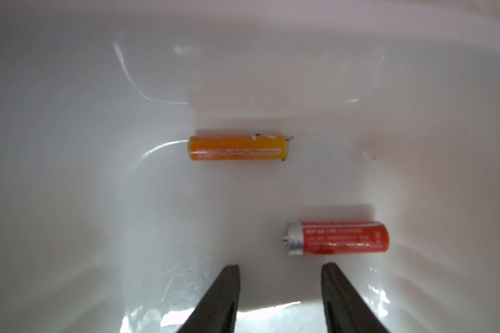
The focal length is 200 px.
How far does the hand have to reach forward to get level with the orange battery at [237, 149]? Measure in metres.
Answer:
0.02 metres
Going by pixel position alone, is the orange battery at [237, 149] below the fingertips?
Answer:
no
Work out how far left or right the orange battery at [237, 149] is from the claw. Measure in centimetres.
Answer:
left: 2 centimetres
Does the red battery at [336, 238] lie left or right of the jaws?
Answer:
right
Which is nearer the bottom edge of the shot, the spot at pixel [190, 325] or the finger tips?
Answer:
the spot at pixel [190, 325]
